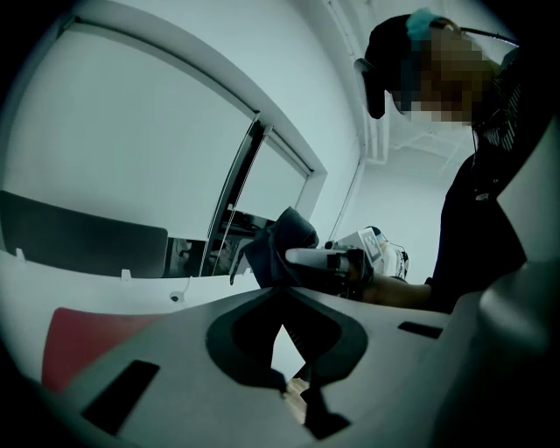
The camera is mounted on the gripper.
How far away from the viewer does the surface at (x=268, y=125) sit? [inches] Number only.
30.7
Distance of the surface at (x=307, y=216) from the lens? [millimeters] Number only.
1235
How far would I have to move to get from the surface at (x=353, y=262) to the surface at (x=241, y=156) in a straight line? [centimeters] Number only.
79.3
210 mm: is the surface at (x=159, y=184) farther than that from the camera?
Yes
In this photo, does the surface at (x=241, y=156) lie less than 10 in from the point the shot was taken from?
No
